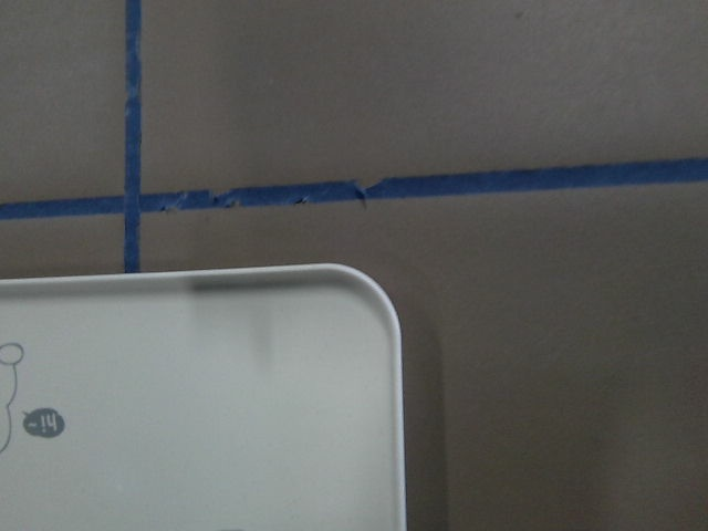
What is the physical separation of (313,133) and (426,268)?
0.288 ft

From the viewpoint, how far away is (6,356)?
0.956 ft

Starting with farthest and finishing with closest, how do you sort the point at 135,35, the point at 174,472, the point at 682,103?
1. the point at 135,35
2. the point at 174,472
3. the point at 682,103

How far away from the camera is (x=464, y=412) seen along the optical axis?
0.229m

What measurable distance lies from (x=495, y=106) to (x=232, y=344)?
0.556 feet

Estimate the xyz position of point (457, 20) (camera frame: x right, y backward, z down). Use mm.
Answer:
(48, -240, -114)

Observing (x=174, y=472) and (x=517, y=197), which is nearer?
(x=517, y=197)

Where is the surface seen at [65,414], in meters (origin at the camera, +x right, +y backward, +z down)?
(-0.158, -0.279, 0.082)

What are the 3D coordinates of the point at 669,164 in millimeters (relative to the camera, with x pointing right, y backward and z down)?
(132, -214, -42)

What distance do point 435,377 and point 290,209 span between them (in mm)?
107

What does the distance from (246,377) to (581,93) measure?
0.669ft

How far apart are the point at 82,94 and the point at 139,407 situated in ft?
0.587

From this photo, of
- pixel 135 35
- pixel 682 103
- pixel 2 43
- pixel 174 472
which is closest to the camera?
pixel 682 103

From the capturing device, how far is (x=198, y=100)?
0.272 meters

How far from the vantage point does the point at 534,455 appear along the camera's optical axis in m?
0.221

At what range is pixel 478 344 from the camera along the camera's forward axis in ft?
0.752

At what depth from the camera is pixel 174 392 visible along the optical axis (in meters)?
0.263

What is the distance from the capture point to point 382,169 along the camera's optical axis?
0.804 ft

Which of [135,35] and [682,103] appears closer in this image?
[682,103]

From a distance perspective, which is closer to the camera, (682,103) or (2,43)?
(682,103)

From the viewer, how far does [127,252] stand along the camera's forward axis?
277mm

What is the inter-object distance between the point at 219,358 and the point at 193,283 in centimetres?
4.1

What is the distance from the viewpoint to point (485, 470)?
0.226 metres
